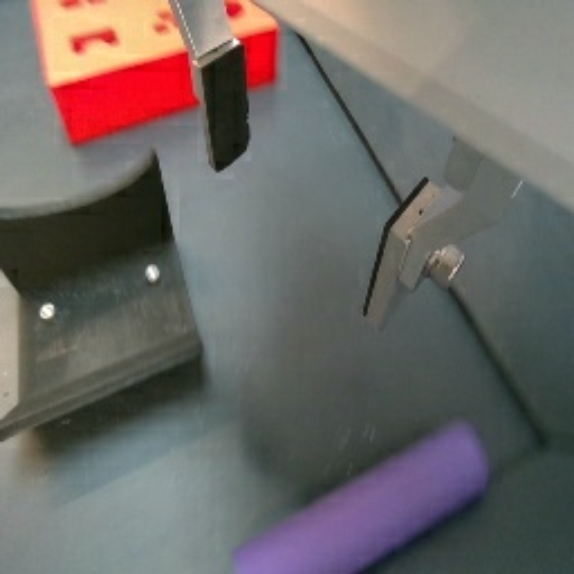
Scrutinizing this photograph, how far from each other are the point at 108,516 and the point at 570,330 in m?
0.309

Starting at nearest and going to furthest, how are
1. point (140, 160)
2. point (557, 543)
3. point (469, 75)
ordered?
1. point (469, 75)
2. point (557, 543)
3. point (140, 160)

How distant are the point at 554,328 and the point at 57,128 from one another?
45.7 cm

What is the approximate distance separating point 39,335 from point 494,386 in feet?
1.093

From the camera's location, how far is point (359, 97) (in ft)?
1.238

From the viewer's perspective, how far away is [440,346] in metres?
0.271

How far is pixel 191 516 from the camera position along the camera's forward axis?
210 mm

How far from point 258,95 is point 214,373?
25.9cm

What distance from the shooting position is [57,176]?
12.85 inches

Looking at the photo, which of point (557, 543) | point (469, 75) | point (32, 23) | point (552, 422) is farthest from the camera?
point (32, 23)

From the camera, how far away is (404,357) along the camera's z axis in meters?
0.265

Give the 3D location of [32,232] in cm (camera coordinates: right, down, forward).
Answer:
(-16.8, -2.8, 23.5)

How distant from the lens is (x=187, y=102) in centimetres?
37.6

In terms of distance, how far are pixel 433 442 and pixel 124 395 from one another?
0.203 meters

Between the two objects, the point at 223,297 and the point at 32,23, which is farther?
the point at 32,23

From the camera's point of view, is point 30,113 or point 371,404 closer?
point 371,404

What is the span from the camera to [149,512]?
0.210 metres

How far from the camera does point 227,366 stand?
0.833 ft

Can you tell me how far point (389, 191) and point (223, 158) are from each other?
8.97 inches

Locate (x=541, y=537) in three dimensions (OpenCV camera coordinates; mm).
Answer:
(139, 100, 185)

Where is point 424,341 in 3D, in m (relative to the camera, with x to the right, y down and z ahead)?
(0.112, 0.032, 0.272)

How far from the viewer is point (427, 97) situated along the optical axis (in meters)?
0.072

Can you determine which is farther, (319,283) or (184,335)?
(319,283)
